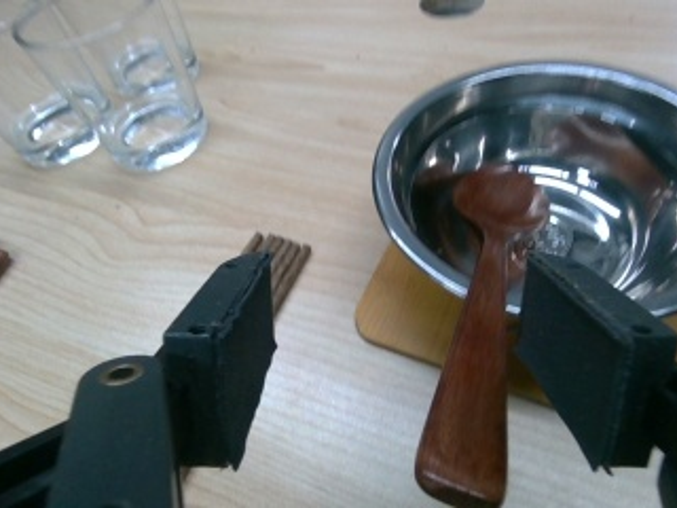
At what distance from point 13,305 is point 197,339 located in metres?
0.223

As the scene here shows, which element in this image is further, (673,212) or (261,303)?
(673,212)

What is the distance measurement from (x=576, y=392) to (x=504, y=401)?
0.83 inches

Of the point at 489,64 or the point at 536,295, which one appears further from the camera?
the point at 489,64

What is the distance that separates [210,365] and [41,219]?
0.855 ft

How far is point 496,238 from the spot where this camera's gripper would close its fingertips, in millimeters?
66

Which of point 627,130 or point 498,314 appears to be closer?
point 498,314

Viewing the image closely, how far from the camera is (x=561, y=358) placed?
83mm

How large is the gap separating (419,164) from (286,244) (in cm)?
7.5

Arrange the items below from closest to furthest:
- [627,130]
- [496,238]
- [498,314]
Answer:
[498,314], [496,238], [627,130]

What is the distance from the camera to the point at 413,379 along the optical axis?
0.180m

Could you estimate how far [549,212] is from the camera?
0.204 m

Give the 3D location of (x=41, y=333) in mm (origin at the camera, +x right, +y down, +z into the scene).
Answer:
(-143, 38, 226)

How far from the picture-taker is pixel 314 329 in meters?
0.202

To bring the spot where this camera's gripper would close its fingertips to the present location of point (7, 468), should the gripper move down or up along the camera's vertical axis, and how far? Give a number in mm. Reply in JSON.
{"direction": "down", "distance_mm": 21}

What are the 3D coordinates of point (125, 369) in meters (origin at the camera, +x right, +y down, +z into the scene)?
(-0.031, 0.017, 0.068)

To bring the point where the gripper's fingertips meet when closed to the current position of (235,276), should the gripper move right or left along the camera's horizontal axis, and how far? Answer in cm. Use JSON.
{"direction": "left", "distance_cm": 3.4}

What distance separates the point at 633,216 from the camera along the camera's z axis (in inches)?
7.49

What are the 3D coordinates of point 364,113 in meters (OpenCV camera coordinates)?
(0.017, -0.088, 0.286)

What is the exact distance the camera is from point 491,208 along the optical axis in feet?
0.639

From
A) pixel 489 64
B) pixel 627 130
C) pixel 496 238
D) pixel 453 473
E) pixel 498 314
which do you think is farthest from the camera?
pixel 489 64

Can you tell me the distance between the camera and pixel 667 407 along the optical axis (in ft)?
0.214

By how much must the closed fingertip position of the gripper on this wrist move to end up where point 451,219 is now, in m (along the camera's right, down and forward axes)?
(0.036, -0.022, 0.087)

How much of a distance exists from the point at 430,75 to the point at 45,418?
28.1 cm

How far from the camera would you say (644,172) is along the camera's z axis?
0.620ft

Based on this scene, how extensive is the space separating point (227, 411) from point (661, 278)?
0.530ft

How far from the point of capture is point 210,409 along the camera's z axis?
0.236 feet
